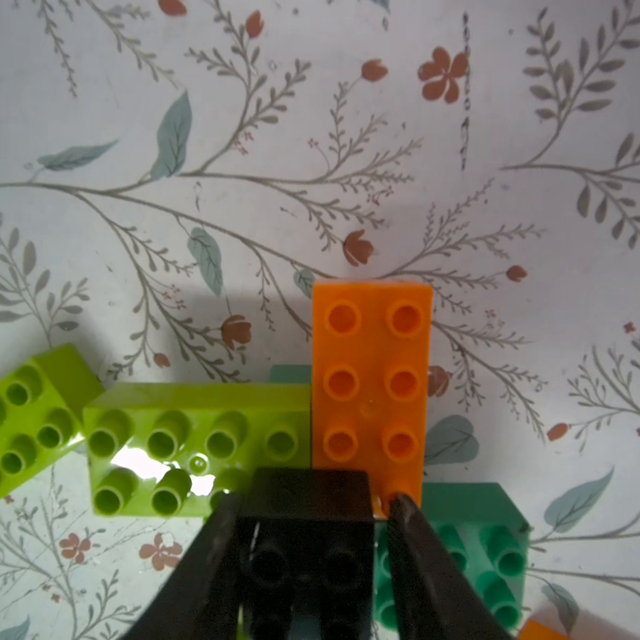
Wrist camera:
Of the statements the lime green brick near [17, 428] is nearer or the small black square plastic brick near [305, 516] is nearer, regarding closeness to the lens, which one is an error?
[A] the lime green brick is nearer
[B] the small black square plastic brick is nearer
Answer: [A]
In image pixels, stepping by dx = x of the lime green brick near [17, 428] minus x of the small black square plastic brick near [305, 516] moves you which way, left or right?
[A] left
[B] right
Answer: [A]
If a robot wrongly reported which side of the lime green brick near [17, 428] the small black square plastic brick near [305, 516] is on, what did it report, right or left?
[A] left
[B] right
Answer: [A]
